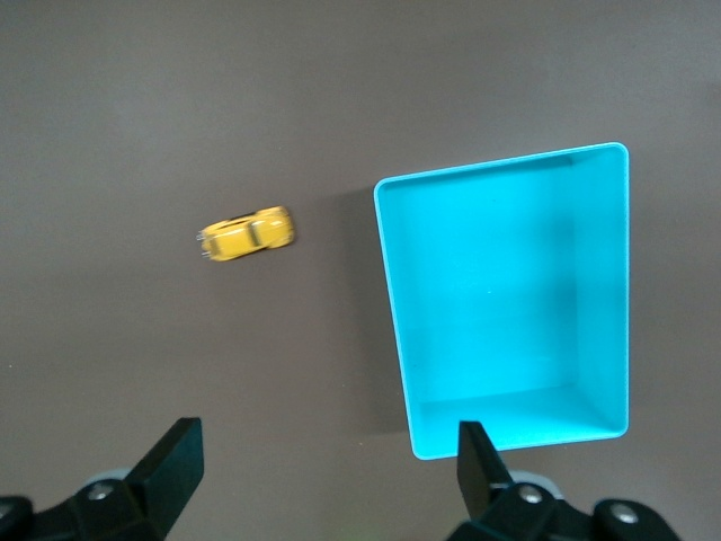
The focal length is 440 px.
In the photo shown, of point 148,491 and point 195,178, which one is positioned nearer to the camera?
point 148,491

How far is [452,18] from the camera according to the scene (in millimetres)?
471

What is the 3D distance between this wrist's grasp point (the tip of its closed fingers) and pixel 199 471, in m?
0.05

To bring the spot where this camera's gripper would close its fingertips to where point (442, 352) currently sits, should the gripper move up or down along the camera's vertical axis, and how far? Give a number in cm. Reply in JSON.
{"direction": "down", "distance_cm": 4.5}

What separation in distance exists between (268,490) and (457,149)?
53.8 cm

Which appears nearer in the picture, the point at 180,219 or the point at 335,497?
the point at 180,219

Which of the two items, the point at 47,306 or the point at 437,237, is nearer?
the point at 437,237

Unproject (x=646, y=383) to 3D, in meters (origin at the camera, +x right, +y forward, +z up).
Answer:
(0.373, 0.570, -0.147)

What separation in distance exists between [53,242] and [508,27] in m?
0.60

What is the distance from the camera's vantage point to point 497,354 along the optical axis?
0.57 metres

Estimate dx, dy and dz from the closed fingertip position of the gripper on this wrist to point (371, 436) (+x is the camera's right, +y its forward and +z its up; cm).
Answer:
(2.2, 43.9, -16.8)

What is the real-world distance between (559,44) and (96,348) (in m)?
0.68

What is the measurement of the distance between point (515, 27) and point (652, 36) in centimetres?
14.9

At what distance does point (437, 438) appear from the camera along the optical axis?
1.711 ft

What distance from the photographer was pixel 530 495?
0.338 ft

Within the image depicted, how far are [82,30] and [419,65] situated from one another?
0.38m

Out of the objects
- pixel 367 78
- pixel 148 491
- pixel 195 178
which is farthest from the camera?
pixel 195 178

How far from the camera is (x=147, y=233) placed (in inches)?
21.34

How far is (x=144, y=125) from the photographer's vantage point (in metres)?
0.51

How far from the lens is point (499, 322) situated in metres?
0.56

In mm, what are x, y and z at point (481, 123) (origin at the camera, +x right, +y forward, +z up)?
(135, 497, 170)

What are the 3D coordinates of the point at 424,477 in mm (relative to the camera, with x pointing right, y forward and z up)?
(86, 617, -291)

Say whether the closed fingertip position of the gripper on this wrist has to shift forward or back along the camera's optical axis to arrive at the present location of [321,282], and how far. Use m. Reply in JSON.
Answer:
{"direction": "forward", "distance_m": 0.386}

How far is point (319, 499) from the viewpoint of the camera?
0.63m

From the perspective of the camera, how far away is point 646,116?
489 mm

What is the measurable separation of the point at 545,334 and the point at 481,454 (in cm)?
47.9

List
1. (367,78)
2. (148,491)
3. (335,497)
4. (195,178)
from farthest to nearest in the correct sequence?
(335,497) > (195,178) > (367,78) > (148,491)
